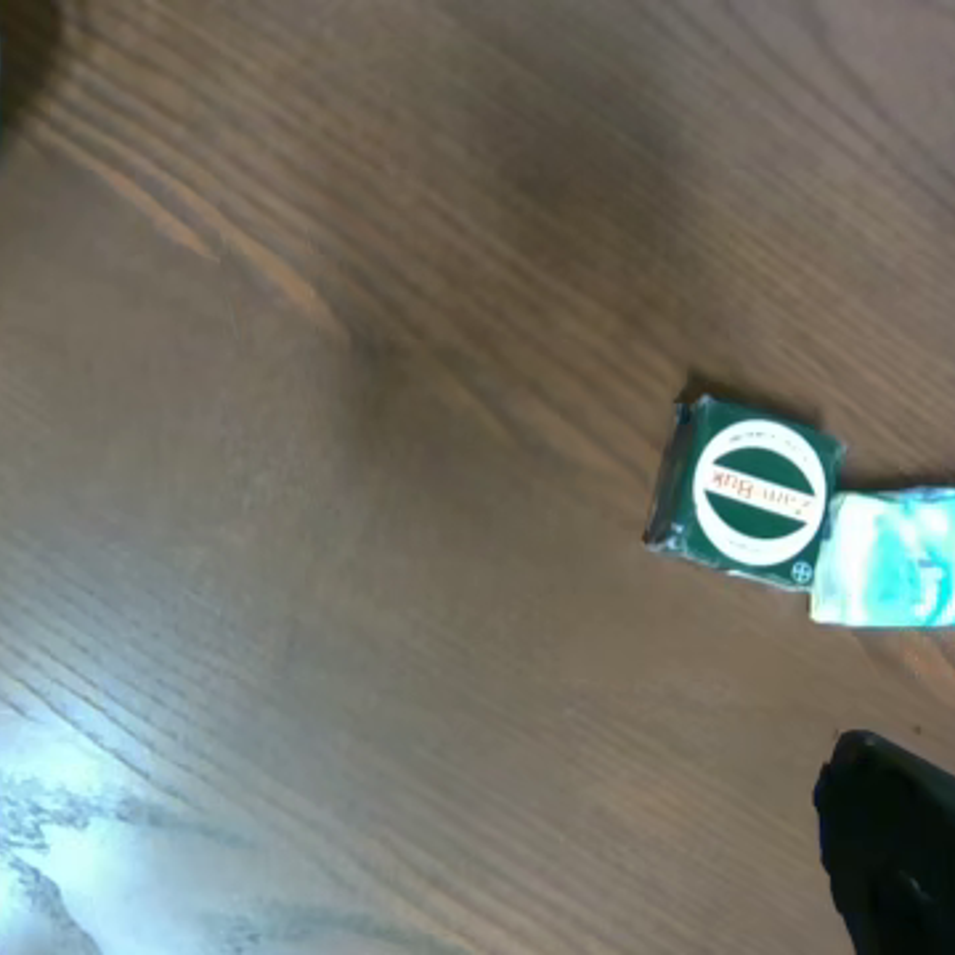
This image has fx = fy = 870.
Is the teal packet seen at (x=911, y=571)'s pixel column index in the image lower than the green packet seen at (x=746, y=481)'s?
no

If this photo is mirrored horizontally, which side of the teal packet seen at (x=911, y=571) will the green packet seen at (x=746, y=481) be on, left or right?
right

